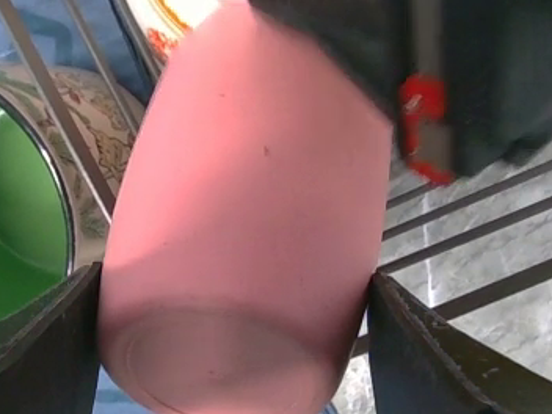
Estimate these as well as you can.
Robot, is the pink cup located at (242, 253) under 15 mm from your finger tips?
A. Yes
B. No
B. No
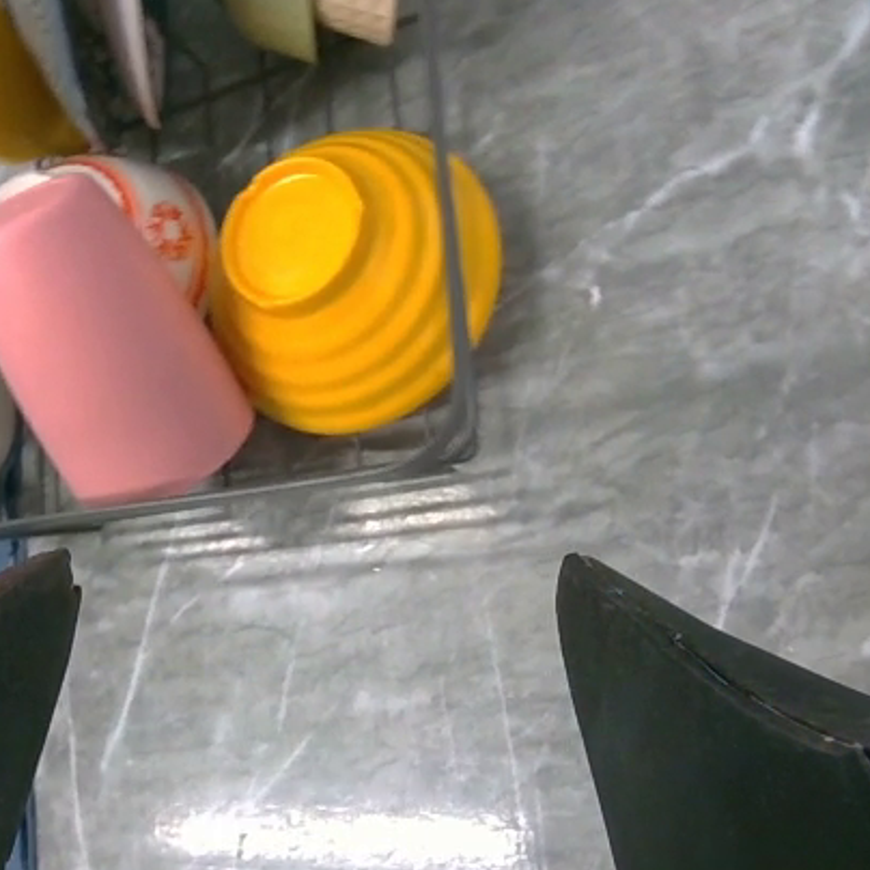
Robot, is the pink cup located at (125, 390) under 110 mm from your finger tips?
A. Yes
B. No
B. No
